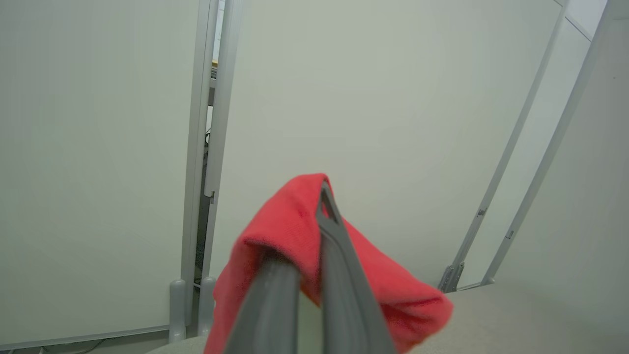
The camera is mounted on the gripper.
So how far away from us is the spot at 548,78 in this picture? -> 84.9 cm, roughly.
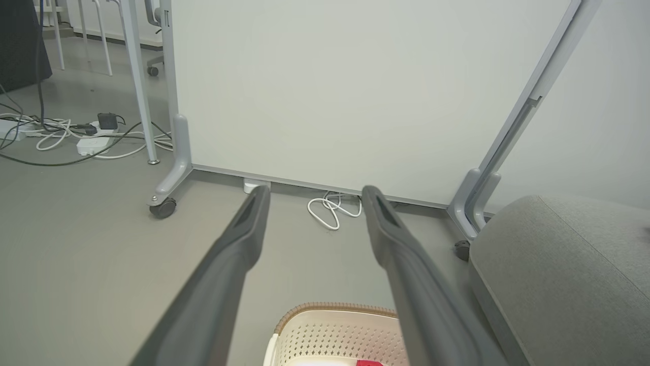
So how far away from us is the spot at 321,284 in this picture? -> 63.7 cm, roughly.
